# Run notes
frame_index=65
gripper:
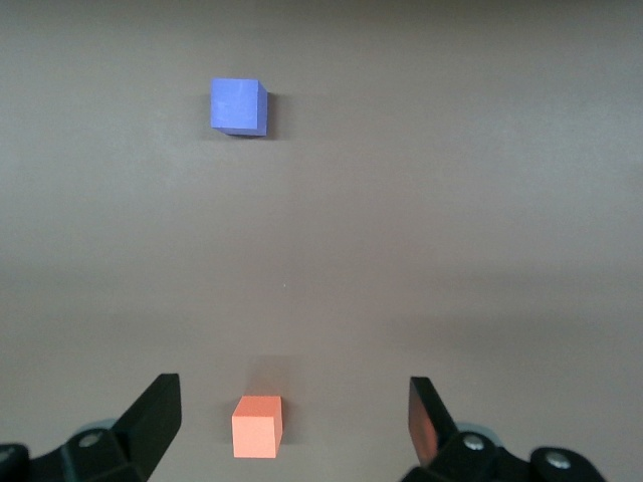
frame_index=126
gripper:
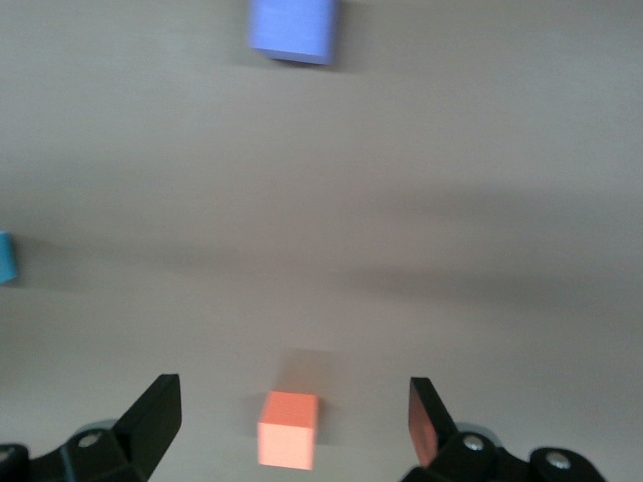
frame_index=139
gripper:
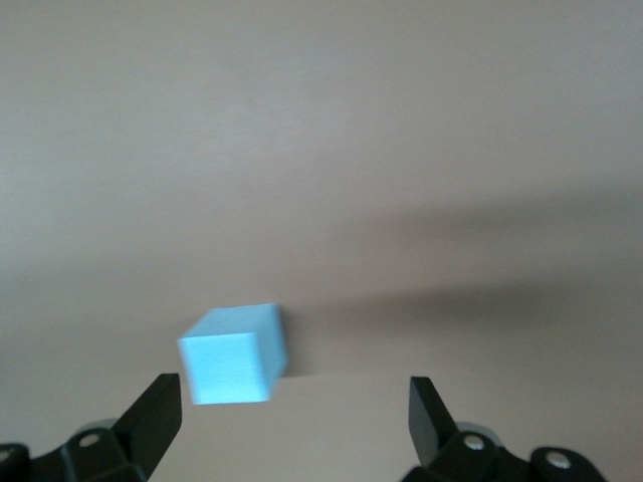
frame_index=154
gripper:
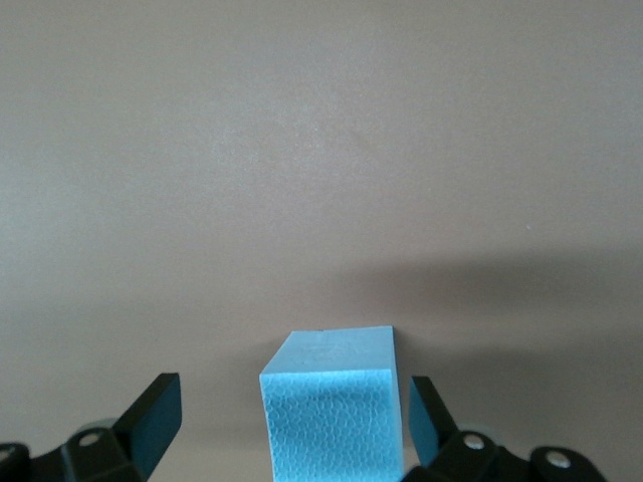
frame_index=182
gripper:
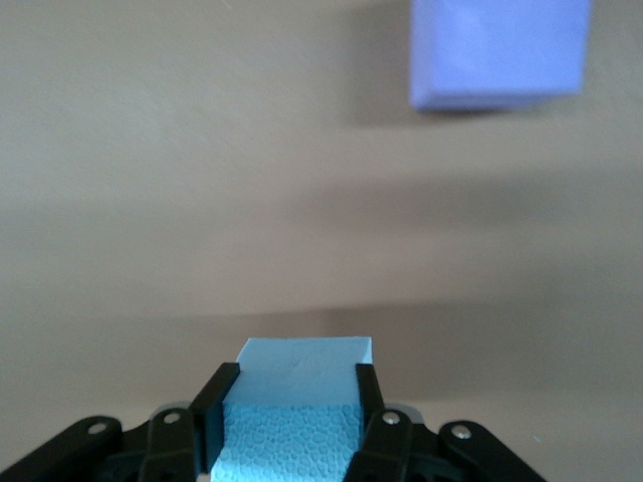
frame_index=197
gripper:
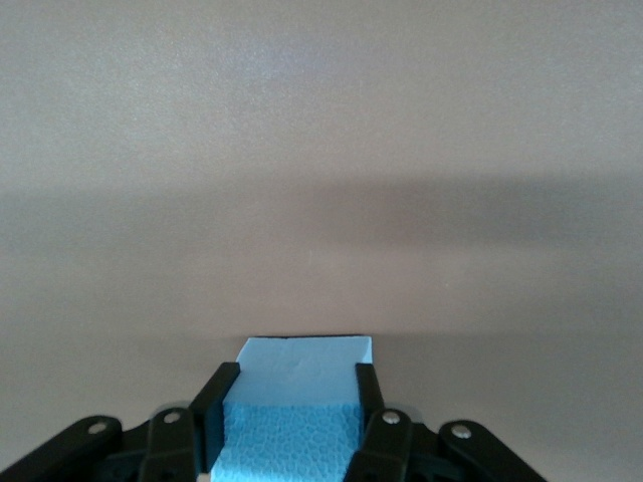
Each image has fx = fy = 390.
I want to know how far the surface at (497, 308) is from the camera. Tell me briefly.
The surface at (497, 308) sits about 0.179 metres away.

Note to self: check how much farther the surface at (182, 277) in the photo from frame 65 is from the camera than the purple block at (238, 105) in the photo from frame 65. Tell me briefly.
Just about 0.094 metres.

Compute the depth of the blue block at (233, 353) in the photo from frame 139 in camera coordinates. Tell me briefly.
0.290 metres or so.

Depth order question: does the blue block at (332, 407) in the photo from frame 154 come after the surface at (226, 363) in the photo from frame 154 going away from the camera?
no

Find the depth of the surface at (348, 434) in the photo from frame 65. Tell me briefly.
Approximately 0.601 metres.

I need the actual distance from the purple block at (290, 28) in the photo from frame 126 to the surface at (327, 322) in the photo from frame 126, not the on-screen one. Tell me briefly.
My estimate is 0.312 metres.

